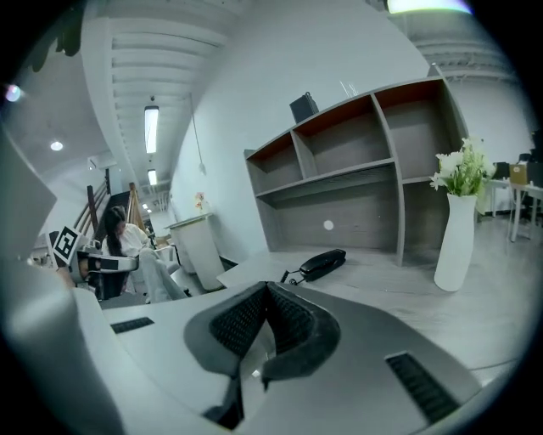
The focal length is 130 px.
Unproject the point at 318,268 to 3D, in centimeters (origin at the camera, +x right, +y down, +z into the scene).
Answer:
(15.0, 16.2, 38.9)

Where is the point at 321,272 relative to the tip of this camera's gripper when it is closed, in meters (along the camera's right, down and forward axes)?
(0.168, 0.126, 0.285)

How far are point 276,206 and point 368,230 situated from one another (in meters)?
0.487

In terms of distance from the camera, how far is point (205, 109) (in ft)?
3.206

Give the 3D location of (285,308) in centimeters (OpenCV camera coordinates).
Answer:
(0.9, 6.5, 8.0)

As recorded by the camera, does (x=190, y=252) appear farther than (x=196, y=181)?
No

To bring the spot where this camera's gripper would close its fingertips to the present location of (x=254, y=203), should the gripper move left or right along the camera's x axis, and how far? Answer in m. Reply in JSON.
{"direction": "left", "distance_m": 0.115}

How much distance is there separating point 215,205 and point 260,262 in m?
0.967

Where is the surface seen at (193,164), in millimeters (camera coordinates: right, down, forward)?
(-1036, -710, 1460)

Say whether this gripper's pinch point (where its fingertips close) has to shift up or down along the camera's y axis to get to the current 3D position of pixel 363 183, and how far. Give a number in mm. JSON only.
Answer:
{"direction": "up", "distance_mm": 180}

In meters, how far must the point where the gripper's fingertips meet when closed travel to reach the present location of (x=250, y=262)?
0.560

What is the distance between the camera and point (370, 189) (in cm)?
40.6

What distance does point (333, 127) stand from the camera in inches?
16.23

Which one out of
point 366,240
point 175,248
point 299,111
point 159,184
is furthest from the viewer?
point 159,184

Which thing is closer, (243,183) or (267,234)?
(267,234)

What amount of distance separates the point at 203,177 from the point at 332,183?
1404 millimetres

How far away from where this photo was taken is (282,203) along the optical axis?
2.319ft

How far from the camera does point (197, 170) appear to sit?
4.680 feet

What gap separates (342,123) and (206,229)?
4.062ft

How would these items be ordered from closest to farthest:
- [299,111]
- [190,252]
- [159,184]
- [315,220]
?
[299,111] < [315,220] < [190,252] < [159,184]

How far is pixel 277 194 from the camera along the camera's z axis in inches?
27.16

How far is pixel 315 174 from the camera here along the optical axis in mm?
495

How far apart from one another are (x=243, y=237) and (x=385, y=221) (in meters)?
1.007

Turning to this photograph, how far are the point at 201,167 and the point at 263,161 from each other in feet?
3.337

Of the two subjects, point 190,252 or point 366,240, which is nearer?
point 366,240

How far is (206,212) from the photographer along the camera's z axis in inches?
55.89

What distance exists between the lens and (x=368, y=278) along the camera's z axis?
0.310m
